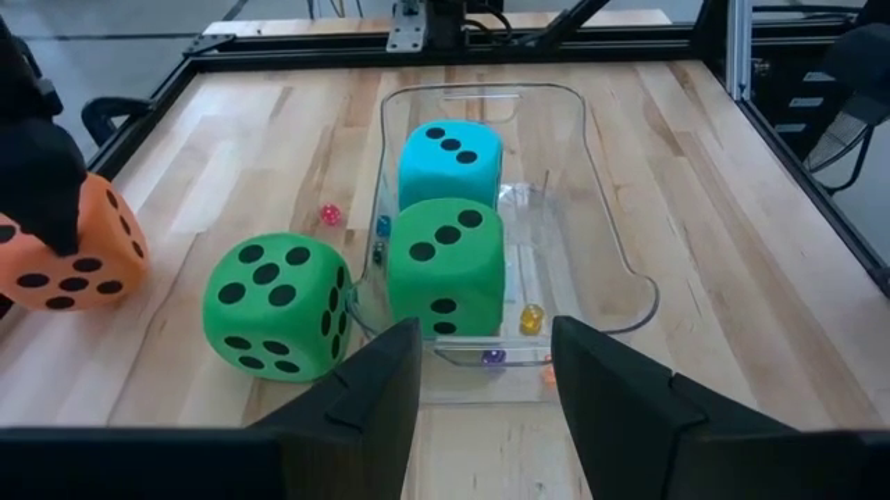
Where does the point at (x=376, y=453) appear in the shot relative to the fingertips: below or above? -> below
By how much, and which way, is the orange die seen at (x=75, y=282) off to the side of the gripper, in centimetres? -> left 28.8
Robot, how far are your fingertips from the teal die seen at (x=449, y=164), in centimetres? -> 26.0
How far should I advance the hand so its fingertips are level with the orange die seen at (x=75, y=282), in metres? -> 0.206
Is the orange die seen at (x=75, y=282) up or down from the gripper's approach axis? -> down
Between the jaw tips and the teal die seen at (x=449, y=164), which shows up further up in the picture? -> the teal die seen at (x=449, y=164)
